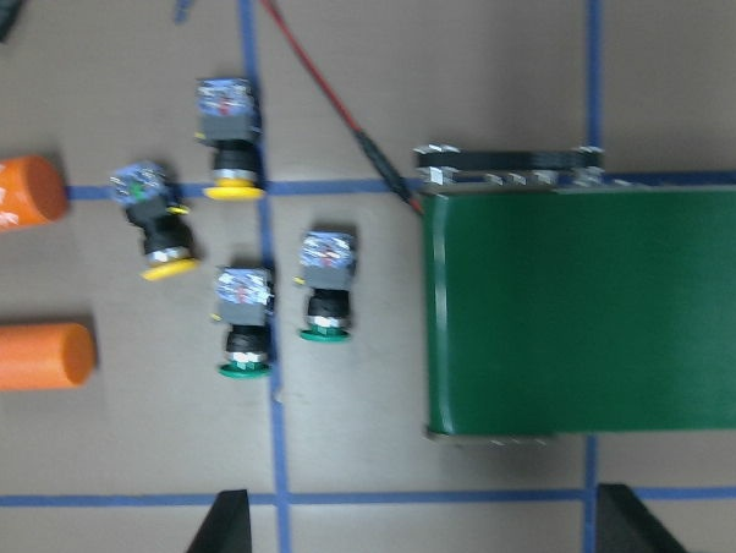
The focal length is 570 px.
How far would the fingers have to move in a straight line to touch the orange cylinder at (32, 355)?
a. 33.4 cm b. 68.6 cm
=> a
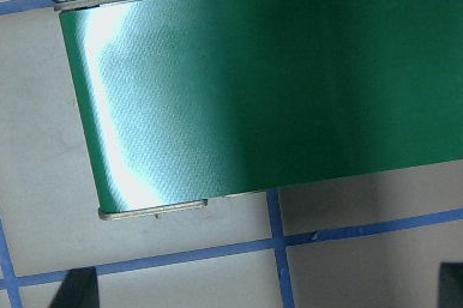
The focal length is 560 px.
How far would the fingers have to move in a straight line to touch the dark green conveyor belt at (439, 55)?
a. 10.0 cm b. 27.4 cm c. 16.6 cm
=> b
